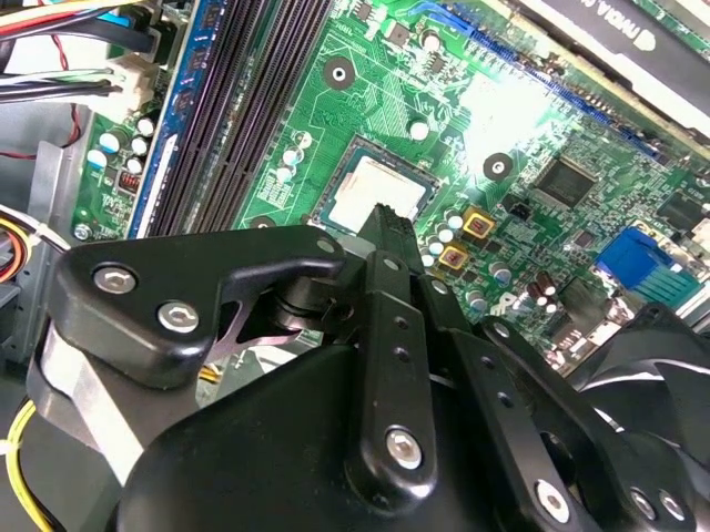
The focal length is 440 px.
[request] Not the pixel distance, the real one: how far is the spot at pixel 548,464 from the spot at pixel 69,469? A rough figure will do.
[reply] 25 cm or so.
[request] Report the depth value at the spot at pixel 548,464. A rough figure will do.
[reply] Looks like 7 cm.
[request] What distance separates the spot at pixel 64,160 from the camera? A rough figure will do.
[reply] Its depth is about 19 cm.
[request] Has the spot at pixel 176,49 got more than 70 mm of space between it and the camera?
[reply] Yes.
